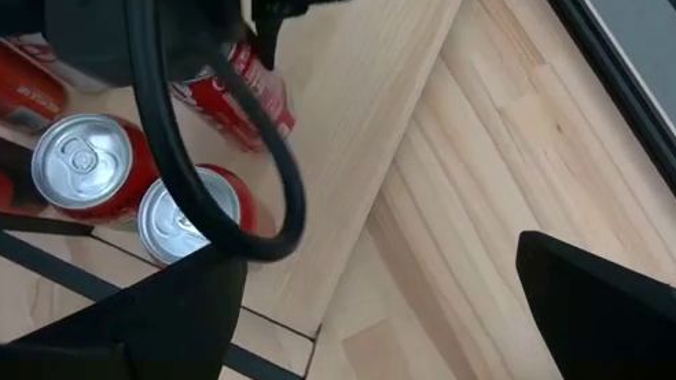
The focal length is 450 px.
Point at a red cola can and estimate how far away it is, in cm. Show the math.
Position in the image: (94, 169)
Opposite edges: (38, 142), (146, 190)
Span in the image = √((146 − 38)² + (190 − 142)²) = 118 px
Actual span ≈ 6.3 cm
Distance from the camera = focal length × actual span / span in the image = 450 × 6.3 / 118 = 24.0 cm
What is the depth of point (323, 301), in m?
0.350
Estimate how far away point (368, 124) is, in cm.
38.4
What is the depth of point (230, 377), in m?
0.376
